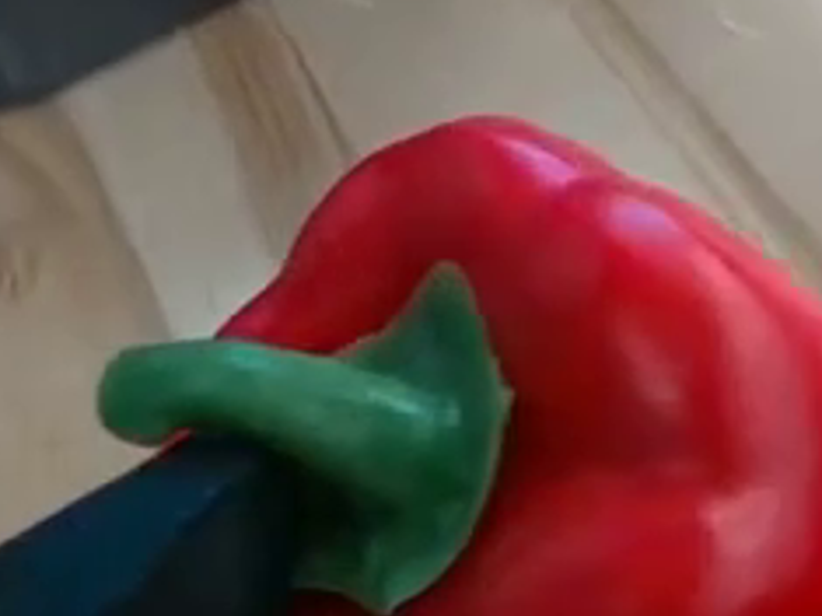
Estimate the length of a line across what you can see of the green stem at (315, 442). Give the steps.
True size ≈ 2.1 cm
Edges: (291, 352), (358, 603)
Apparent size = sqrt((358 - 291)^2 + (603 - 352)^2) = 260 px
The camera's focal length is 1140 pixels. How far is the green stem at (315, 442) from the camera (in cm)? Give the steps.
Distance from the camera = focal length * true size / apparent size = 1140 * 2.1 / 260 = 9.2 cm
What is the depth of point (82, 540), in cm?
7.6
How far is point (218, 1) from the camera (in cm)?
22.0
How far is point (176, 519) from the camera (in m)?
0.080
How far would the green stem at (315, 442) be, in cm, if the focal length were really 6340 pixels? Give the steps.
Distance from the camera = focal length * true size / apparent size = 6340 * 2.1 / 260 = 51.2 cm
